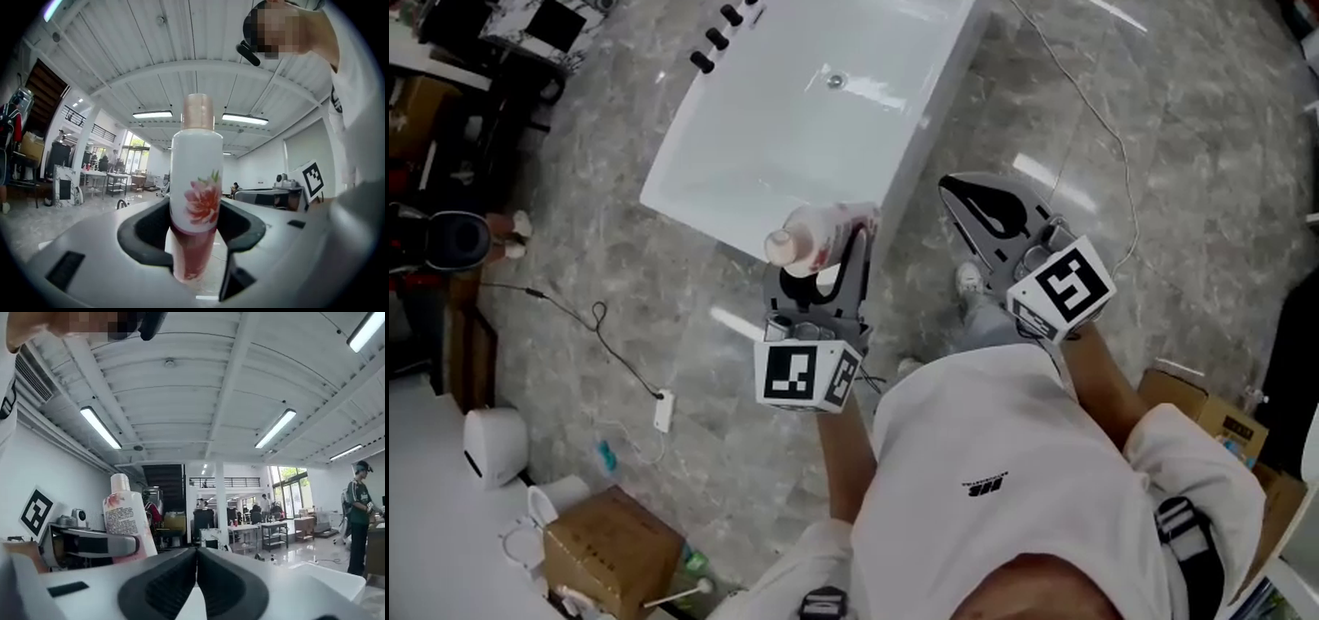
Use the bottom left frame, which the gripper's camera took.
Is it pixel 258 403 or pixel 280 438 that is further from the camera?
pixel 280 438

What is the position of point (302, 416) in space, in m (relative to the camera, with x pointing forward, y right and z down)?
(2.005, 2.243, -1.124)

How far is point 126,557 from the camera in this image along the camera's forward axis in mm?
118

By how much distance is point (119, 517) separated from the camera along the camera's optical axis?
5.84 inches

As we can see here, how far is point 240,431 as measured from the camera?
2.729 meters

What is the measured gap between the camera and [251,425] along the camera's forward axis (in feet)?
8.241

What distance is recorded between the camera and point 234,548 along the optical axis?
2636 millimetres

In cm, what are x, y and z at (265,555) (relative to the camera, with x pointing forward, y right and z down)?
(240.1, 193.8, 228.1)

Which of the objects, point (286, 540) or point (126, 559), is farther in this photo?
point (286, 540)

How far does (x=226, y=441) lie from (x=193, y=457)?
3.401 ft

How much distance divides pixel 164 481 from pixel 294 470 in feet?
17.204

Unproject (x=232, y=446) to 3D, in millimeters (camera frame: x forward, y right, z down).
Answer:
(3383, 1095, -553)

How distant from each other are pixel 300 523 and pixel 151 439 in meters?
5.242

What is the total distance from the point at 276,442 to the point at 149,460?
11.820 feet

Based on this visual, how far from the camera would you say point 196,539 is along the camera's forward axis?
309.1 centimetres

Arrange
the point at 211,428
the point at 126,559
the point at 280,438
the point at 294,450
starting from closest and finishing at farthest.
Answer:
the point at 126,559, the point at 211,428, the point at 280,438, the point at 294,450

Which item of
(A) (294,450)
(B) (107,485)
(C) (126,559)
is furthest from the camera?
(B) (107,485)

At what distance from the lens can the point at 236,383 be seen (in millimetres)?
1645

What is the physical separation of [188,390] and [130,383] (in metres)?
0.857

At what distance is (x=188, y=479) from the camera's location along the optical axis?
377.4cm

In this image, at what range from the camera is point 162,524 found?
293.5 cm

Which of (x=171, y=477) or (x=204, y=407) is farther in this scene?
(x=171, y=477)

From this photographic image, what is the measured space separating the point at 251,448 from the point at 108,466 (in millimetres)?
4307
